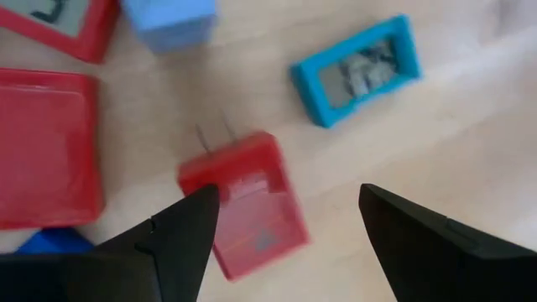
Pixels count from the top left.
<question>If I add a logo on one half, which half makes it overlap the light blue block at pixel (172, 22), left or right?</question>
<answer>left</answer>
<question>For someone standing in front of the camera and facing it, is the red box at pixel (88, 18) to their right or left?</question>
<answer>right</answer>
